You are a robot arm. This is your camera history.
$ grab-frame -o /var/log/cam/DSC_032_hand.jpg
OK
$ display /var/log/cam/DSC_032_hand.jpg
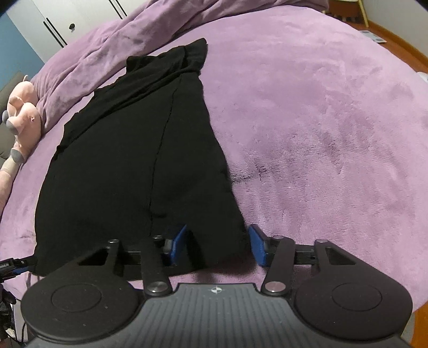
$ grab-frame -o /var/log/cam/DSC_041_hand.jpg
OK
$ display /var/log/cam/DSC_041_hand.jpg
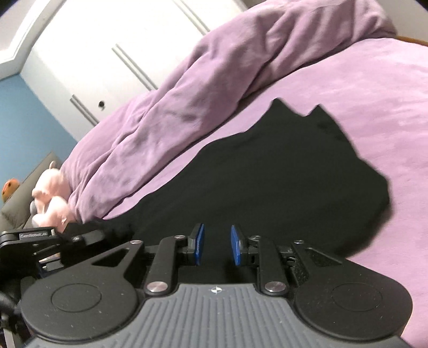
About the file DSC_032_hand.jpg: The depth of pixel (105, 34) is 573 mm.
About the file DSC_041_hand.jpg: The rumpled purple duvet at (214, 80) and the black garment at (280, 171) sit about 295 mm from each other.
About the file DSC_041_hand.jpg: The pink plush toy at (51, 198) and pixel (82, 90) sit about 1753 mm from each other.
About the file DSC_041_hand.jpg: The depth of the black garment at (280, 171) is 206 mm.
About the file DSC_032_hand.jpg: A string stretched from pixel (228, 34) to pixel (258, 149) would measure 366 mm.
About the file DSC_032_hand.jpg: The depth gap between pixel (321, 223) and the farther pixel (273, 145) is 43 mm.
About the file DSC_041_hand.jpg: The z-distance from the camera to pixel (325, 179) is 159 mm.
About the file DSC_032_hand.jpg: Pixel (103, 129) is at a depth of 320 mm.
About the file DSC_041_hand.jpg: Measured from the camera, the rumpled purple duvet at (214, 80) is 398 mm away.
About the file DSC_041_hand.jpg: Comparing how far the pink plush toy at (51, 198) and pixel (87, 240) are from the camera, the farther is the pink plush toy at (51, 198).
